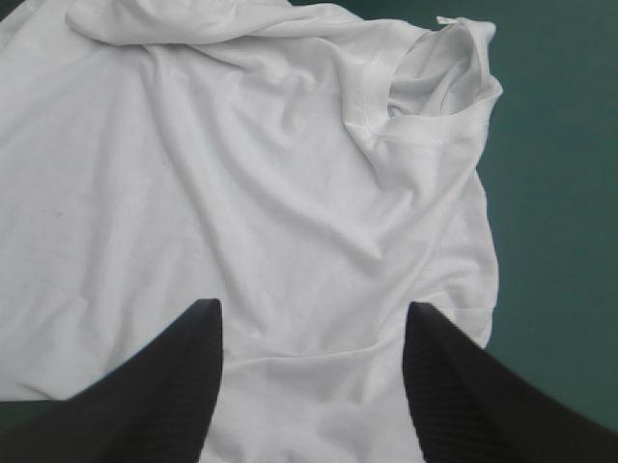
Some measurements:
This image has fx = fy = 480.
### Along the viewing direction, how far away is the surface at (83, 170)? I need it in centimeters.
40.2 centimeters

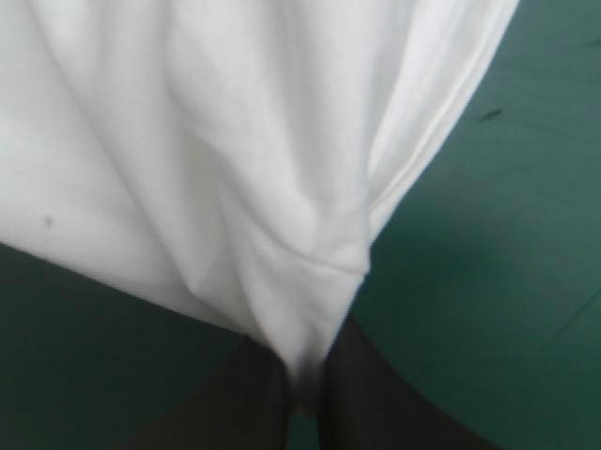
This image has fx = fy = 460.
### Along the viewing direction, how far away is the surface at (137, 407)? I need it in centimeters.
14.4 centimeters

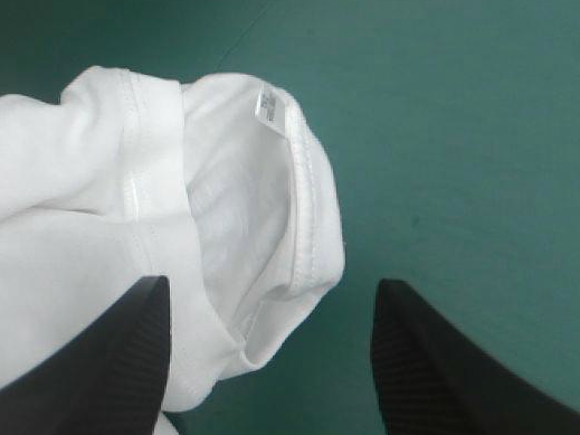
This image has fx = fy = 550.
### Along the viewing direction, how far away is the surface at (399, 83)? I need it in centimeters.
22.8 centimeters

